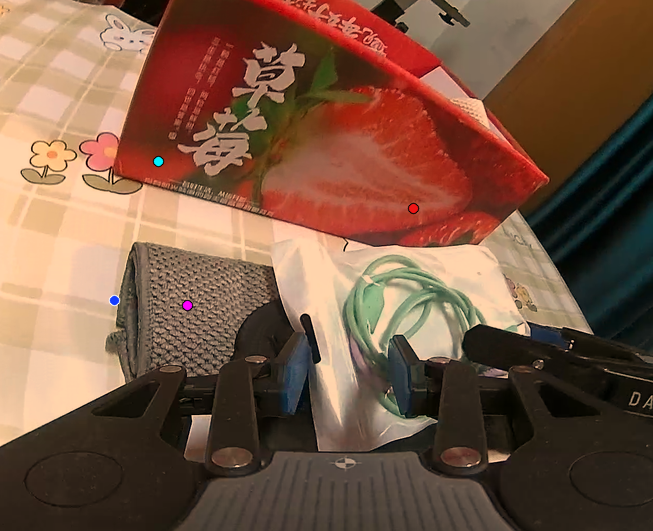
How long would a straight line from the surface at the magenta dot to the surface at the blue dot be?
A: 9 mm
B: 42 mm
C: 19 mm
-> B
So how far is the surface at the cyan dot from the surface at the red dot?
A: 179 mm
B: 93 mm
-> A
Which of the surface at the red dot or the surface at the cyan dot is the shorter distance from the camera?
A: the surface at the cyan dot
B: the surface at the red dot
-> A
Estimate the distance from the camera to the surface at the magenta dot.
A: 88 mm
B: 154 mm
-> B
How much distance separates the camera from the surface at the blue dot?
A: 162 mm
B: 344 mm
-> A
